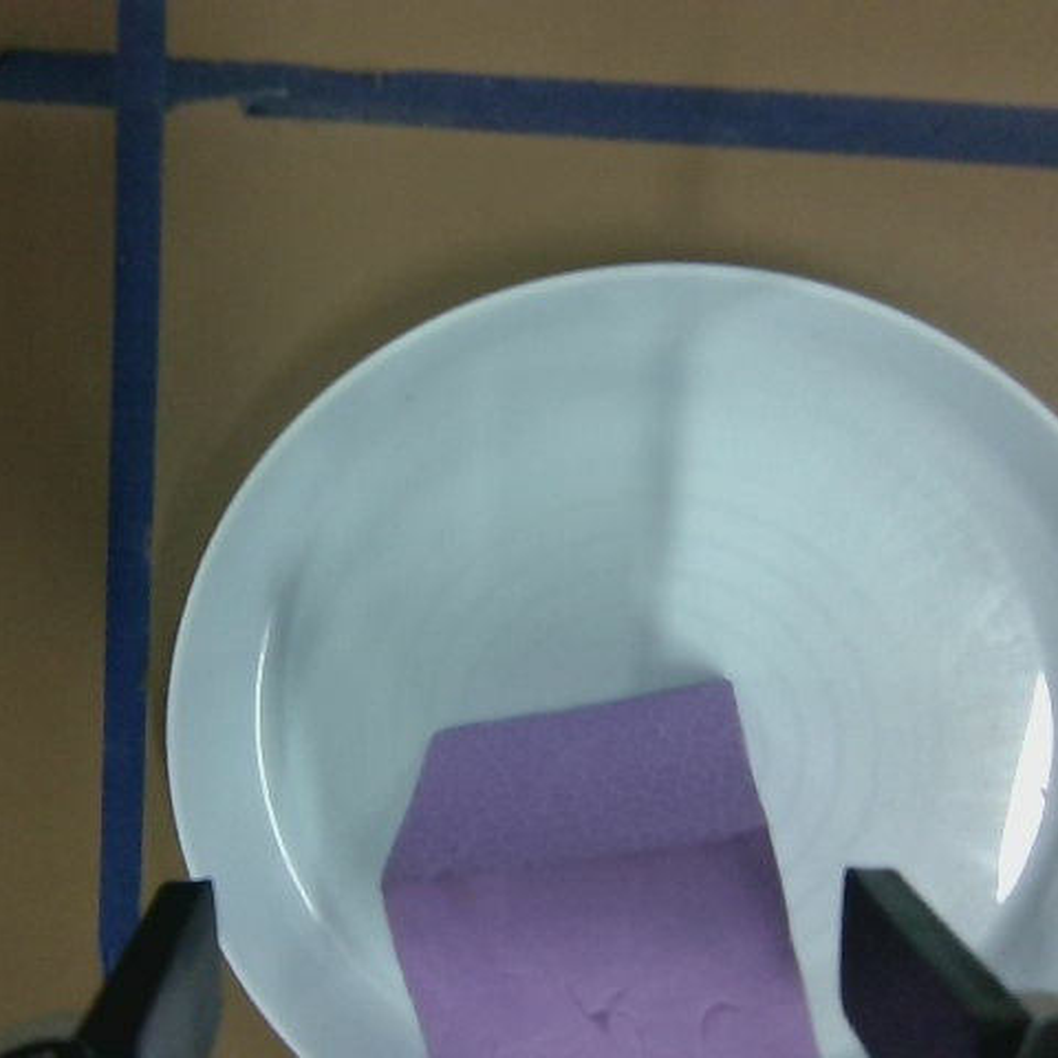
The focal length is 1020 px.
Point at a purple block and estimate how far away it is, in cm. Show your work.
Pixel: (596, 884)
Endpoints: (393, 936), (777, 866)
Apparent span = √((777 - 393)² + (936 - 866)²) = 390 px
Physical span ≈ 5.9 cm
Distance from the camera = focal length · physical span / apparent span = 1020 · 5.9 / 390 = 15.4 cm
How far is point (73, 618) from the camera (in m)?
0.222
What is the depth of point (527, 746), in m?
0.194
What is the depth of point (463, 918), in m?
0.155
